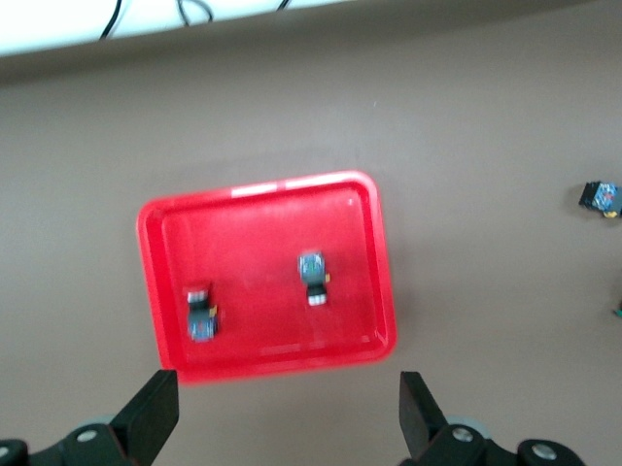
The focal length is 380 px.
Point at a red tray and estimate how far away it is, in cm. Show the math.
Location: (234, 242)
Edges: (149, 295), (387, 262)
Apparent size = sqrt((387 - 149)**2 + (295 - 262)**2) = 240 px
Physical size ~ 33.0 cm
Distance = focal length * physical size / apparent size = 380 * 33.0 / 240 = 52.2 cm
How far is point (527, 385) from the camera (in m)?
0.540
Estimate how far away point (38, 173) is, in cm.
53.8
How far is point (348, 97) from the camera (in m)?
0.517
